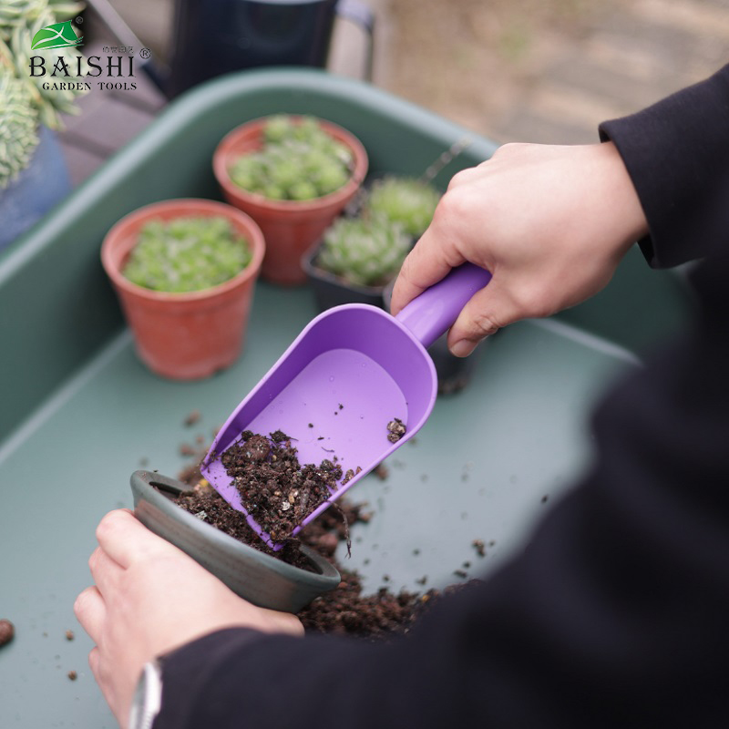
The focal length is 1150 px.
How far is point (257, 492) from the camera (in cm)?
48.7
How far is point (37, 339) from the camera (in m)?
0.607
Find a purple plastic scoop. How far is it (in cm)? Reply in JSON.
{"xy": [349, 384], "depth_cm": 51.0}
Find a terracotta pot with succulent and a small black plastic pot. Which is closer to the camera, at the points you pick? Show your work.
Terracotta pot with succulent: pixel (185, 282), depth ≈ 61.7 cm
Small black plastic pot: pixel (228, 549), depth ≈ 43.3 cm
Comparison: 43.3 < 61.7
Closer: small black plastic pot
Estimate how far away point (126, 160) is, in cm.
64.4
